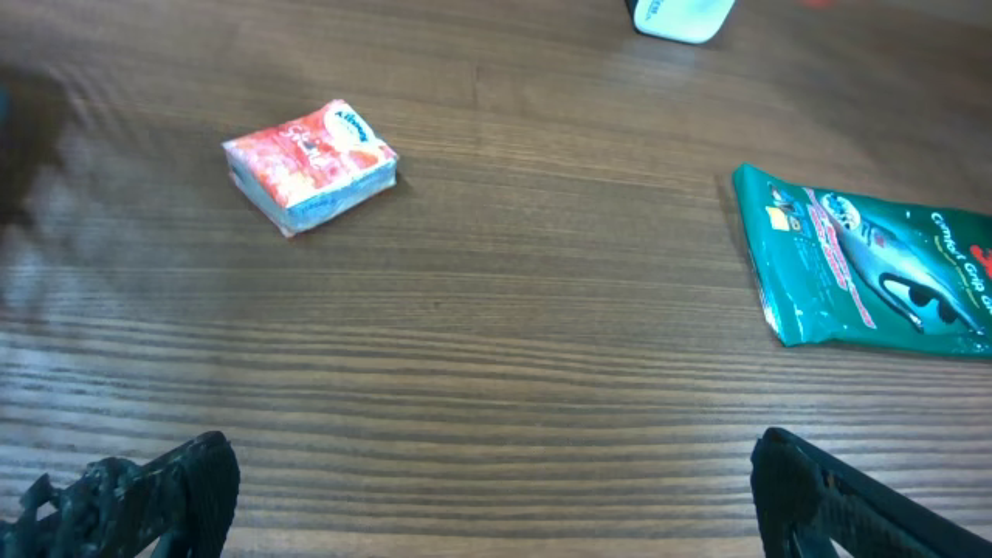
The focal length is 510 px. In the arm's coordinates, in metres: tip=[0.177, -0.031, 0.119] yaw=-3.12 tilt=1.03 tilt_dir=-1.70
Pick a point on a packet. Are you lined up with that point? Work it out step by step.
Packet: pixel (873, 265)
Spot straight below the gripper: (413, 527)
Error right in the image: about 0.304 m
Error up in the image: about 0.172 m
Image right, in the arm's axes = (cos(yaw), sin(yaw)) = (cos(-3.12), sin(-3.12)) = (-1.000, -0.022)
Image up, in the arm's axes = (-sin(yaw), cos(yaw)) = (0.022, -1.000)
Move = error right * image right + error up * image up = 0.304 * (-1.000, -0.022) + 0.172 * (0.022, -1.000) = (-0.300, -0.179) m
Goal = tip + move = (0.177, -0.031) + (-0.300, -0.179) = (-0.123, -0.210) m
Distance to move = sqrt((-0.300)^2 + (-0.179)^2) = 0.349 m
Lined up (within 0.02 m)? 0.349 >= 0.02, so no
